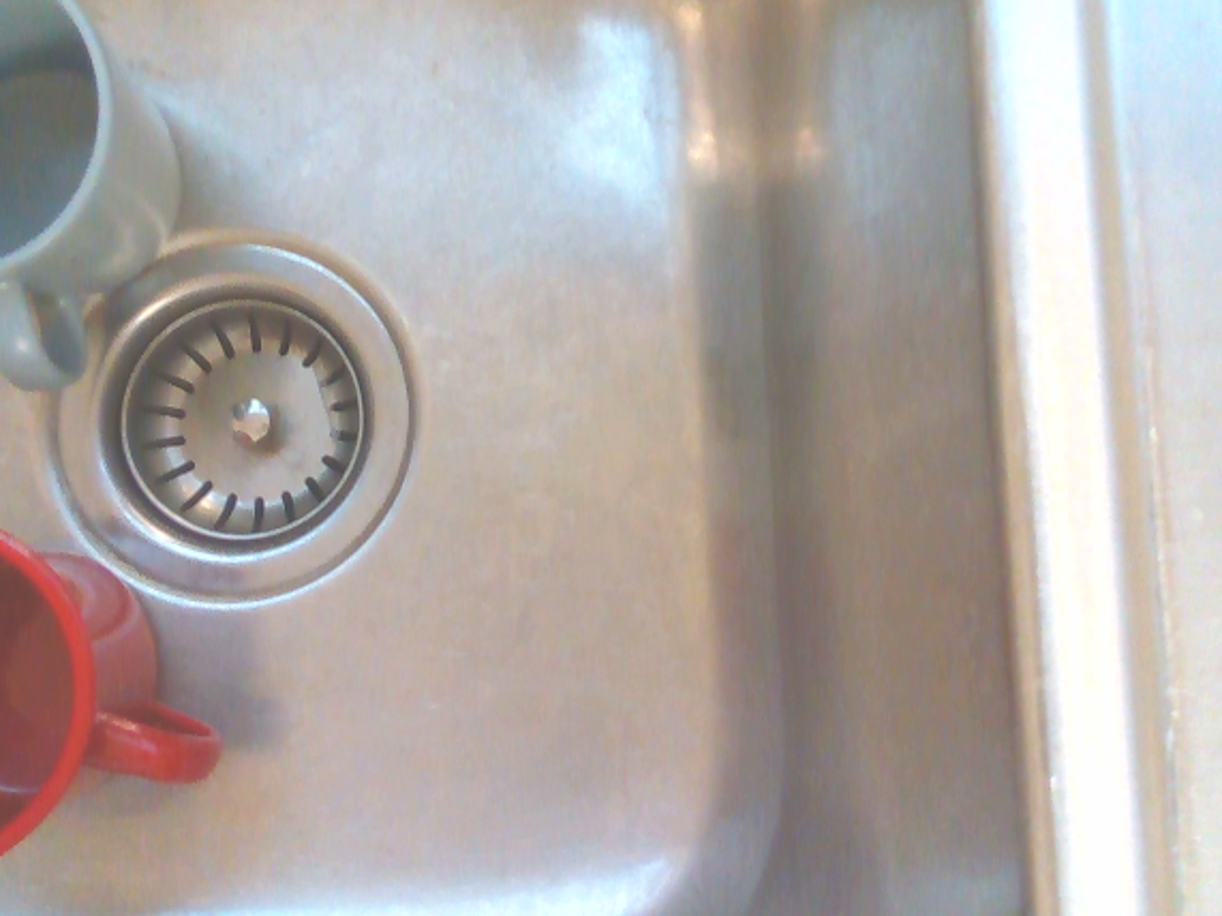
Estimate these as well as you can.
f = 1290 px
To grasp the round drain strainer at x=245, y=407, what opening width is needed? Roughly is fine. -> About 8 centimetres.
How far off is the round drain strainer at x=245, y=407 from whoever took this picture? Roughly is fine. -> About 41 centimetres.
